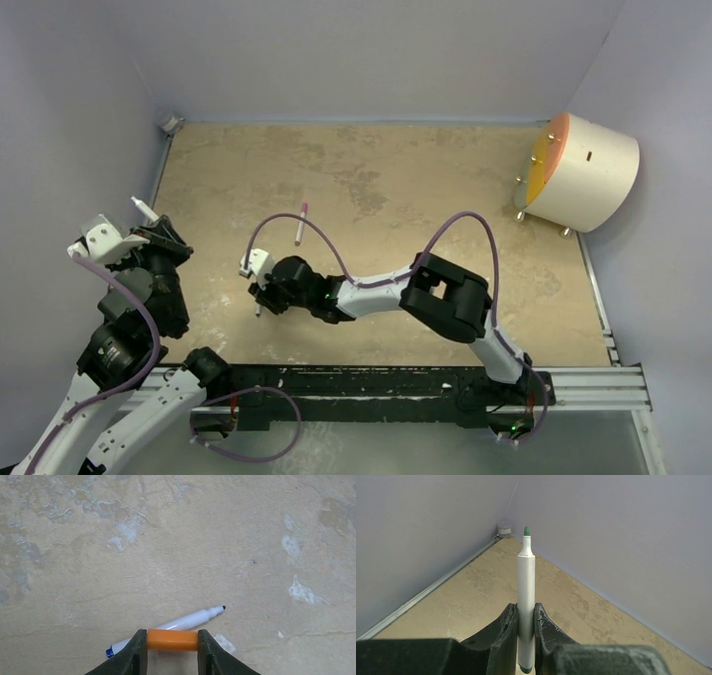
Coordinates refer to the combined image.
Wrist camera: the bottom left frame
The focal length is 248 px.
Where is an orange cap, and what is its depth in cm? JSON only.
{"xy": [172, 640], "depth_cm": 14.8}
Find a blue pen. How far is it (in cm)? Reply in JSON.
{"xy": [189, 621], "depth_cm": 16.8}
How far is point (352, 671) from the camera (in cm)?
16.4
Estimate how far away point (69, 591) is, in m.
0.178
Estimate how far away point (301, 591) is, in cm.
17.4
